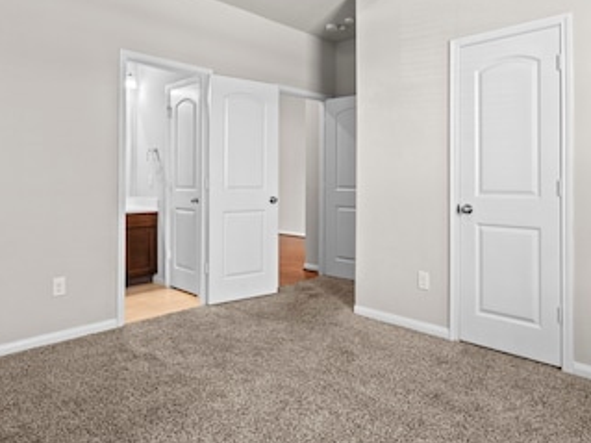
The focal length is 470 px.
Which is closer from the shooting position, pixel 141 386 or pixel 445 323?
pixel 141 386

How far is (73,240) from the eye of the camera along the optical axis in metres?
3.40

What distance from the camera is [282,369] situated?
9.46ft

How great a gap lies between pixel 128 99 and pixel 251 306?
3471 millimetres

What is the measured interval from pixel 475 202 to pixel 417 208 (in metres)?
0.46

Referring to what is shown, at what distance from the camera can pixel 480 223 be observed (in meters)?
3.22

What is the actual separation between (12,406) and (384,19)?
3.51 m

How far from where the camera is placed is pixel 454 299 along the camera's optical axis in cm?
336

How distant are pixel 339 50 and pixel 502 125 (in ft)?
9.30

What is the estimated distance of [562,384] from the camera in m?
2.70

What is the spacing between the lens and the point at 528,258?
301 cm

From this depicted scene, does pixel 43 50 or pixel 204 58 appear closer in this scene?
pixel 43 50

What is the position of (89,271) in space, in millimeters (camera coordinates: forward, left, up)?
(3500, 1499, -346)

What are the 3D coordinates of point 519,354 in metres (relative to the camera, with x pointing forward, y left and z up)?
(3.08, -1.42, -0.82)

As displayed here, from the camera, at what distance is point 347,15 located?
4448 mm

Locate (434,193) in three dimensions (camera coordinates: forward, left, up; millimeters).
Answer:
(3467, -1021, 220)

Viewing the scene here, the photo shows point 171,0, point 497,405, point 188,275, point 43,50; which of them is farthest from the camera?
point 188,275

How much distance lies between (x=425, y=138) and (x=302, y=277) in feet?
8.44

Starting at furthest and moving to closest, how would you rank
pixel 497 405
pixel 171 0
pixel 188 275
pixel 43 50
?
1. pixel 188 275
2. pixel 171 0
3. pixel 43 50
4. pixel 497 405

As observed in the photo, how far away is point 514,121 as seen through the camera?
299cm

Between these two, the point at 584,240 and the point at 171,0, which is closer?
the point at 584,240

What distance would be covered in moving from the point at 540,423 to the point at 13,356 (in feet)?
9.86

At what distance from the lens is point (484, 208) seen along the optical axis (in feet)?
10.5
